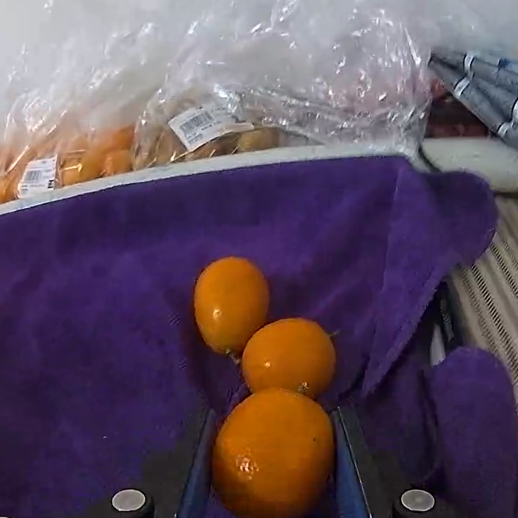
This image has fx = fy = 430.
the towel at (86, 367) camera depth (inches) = 7.3
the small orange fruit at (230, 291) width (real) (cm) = 3.0
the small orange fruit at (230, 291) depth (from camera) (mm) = 170
